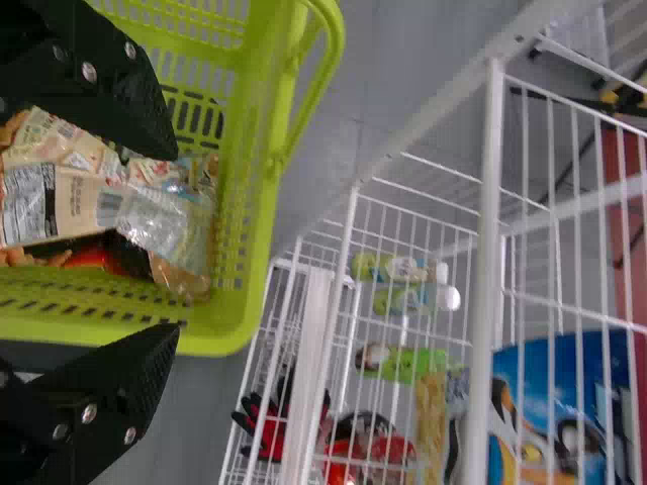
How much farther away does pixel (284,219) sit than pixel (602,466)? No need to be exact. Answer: About 35 inches further away.
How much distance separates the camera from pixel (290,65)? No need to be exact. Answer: Depth: 12 inches.
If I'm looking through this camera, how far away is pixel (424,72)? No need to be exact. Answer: Estimated at 59 inches.
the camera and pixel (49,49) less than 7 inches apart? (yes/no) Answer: yes
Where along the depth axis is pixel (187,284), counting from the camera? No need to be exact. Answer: About 15 inches.
